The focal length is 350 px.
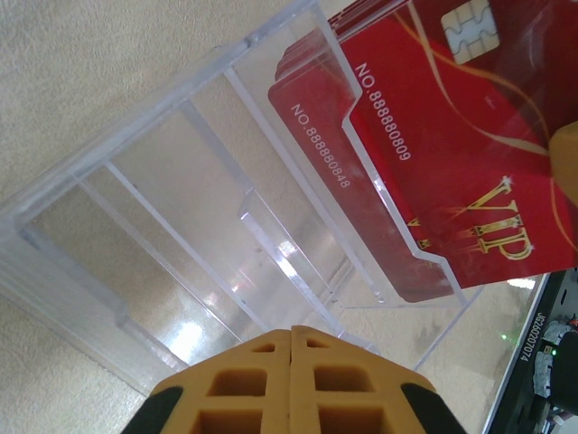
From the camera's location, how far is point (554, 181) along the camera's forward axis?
0.274ft

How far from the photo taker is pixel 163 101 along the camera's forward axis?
0.359ft

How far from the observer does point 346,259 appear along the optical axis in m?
0.160

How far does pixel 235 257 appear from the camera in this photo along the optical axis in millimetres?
128

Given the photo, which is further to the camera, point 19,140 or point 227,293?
point 227,293

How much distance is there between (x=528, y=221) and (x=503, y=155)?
0.021m

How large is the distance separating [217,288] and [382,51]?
90 mm

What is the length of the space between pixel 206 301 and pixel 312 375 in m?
0.064

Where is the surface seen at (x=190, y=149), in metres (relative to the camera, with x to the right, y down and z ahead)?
(-0.031, -0.021, 0.115)

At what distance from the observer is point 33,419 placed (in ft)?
0.313

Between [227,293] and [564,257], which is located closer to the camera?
[564,257]

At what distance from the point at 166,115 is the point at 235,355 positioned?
7.5 cm

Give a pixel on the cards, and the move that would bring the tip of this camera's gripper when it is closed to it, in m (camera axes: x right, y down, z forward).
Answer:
(433, 136), offset (0.037, -0.054, -0.006)

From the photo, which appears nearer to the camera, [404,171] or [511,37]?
[511,37]

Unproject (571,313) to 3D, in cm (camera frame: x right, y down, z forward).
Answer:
(27.0, 9.3, 32.9)

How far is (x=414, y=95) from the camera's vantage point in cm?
8.4

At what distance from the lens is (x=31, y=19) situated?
0.089 m

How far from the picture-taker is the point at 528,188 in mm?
88
